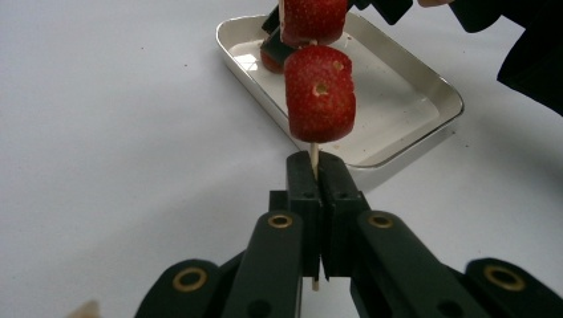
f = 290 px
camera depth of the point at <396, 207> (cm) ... 16.4
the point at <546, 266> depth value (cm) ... 16.3
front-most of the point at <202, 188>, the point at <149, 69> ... point at <202, 188>
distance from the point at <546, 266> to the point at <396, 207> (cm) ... 9.1
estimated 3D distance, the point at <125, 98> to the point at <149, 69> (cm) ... 3.0
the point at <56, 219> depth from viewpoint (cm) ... 11.9
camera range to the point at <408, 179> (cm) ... 17.9
